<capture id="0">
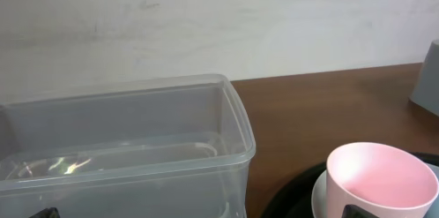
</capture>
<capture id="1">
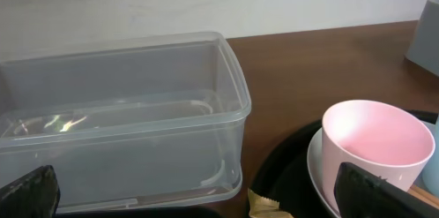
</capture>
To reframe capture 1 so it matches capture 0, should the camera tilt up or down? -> up
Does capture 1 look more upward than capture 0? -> no
